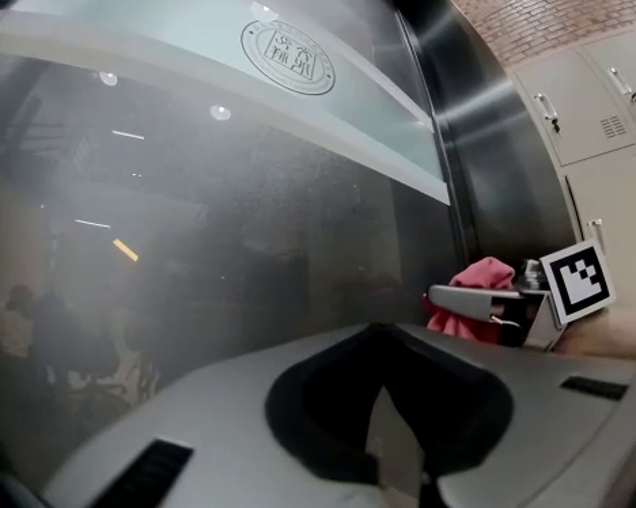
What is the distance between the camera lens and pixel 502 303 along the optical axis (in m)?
0.144

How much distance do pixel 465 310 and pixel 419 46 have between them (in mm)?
854

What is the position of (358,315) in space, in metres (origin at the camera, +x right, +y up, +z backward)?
(0.038, -0.062, -0.199)

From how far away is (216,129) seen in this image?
142mm

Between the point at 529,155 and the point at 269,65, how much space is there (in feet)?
1.705

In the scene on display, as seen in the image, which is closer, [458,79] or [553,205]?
[553,205]

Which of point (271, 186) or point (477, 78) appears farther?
point (477, 78)

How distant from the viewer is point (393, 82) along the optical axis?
0.964 feet

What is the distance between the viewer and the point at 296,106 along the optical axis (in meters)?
0.179

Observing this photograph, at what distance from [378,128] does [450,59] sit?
1.772 ft

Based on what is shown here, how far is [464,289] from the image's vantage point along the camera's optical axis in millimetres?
173

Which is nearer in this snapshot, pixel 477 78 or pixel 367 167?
pixel 367 167

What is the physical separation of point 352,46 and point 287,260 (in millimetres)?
366

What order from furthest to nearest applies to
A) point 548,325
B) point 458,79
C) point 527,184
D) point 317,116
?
point 458,79
point 527,184
point 317,116
point 548,325

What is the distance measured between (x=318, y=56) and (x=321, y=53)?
10mm

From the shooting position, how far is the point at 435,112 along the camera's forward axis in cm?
37.1

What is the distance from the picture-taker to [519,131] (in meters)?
0.268

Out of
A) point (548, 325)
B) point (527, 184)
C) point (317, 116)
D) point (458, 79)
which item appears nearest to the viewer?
point (548, 325)

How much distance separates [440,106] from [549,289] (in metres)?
0.535

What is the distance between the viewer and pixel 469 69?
0.335 metres

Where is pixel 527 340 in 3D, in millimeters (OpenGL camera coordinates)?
(183, -89, -121)

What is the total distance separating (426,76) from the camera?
39.9 centimetres

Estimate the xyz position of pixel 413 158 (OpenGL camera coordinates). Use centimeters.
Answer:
(15.3, 15.8, -28.6)
